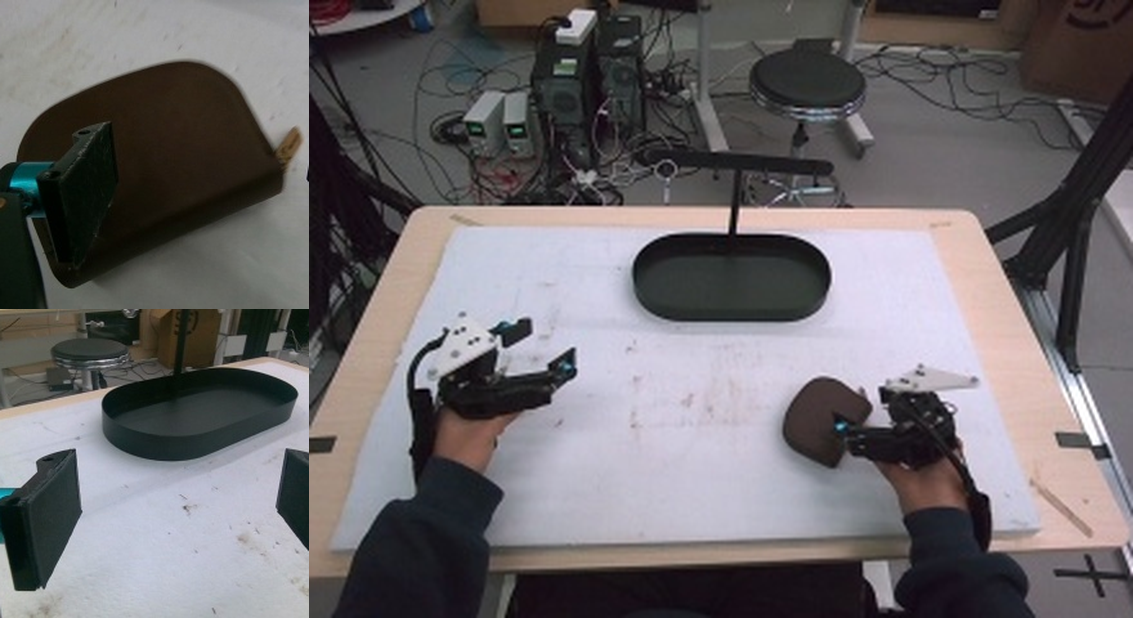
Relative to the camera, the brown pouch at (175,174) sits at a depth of 11.5 cm.
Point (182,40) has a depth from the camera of 19.3 cm.
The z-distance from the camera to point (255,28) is 18.9 cm.
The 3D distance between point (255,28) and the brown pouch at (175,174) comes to 13.7 cm.
